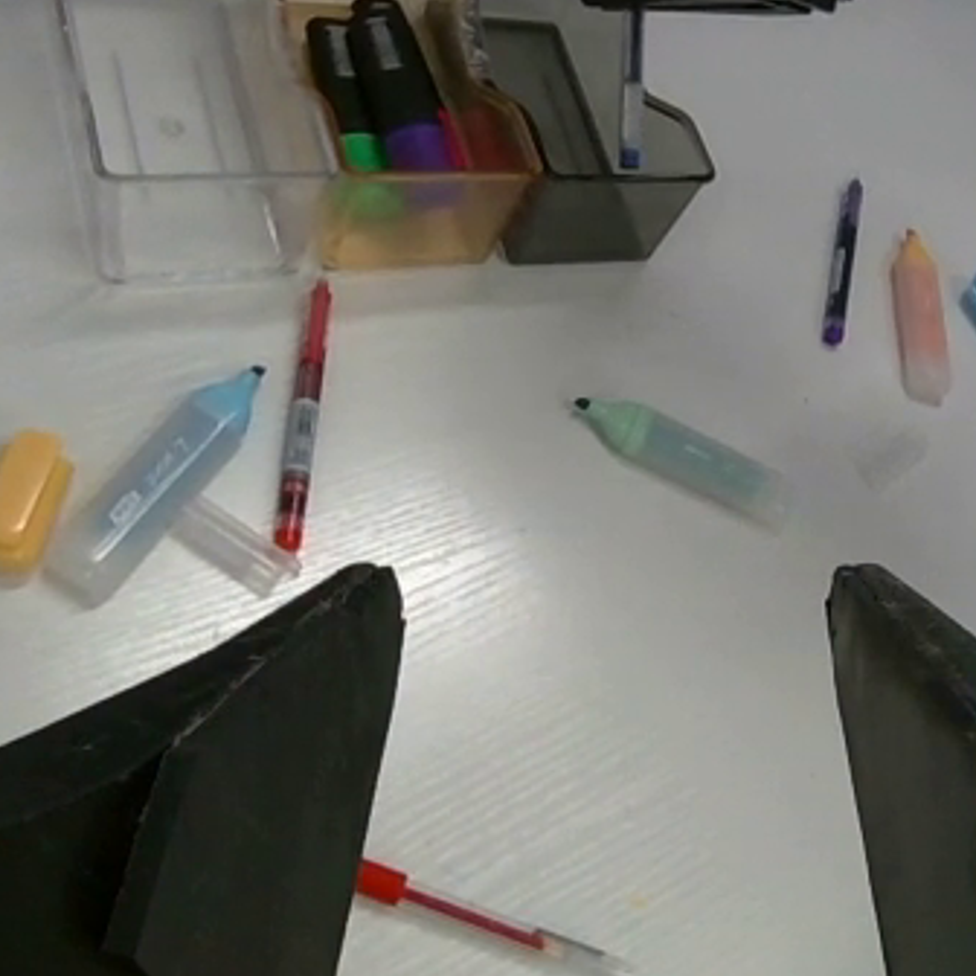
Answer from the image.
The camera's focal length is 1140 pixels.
Teleop check — nudging the hand 20 in forward, would it still be short of the red pen seen at [309, 384]?
a. Yes
b. No
=> b
lateral offset of the red pen seen at [309, 384] from the gripper fingers?
a. 4.8 in to the left
b. 4.8 in to the right
=> a
Are my finger tips less than 30 in off from the green marker seen at [631, 428]?
a. No
b. Yes
=> b
